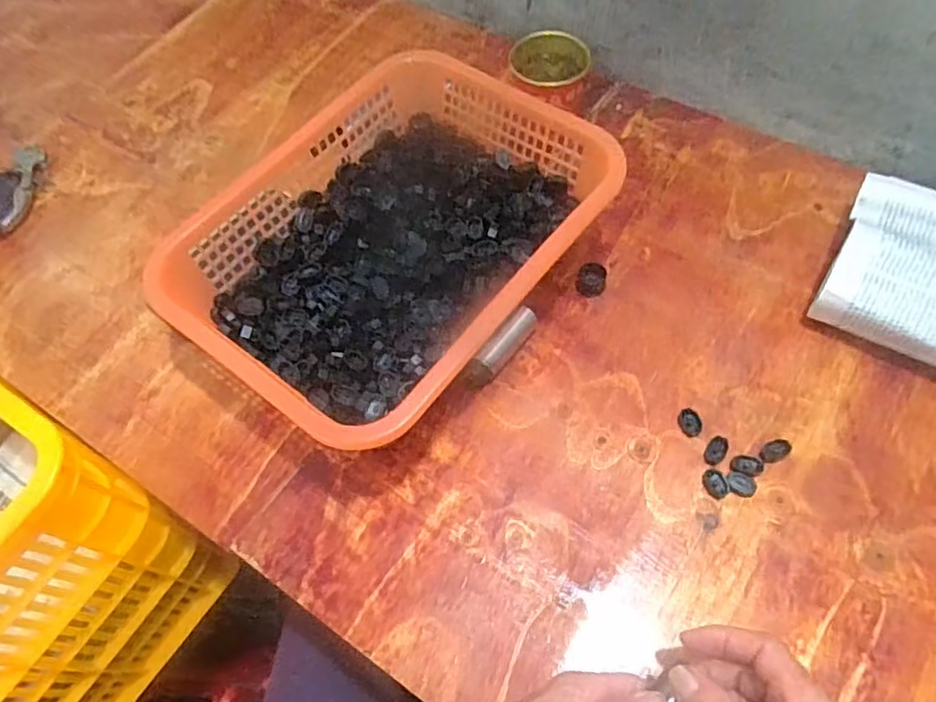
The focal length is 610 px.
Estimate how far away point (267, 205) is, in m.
0.471
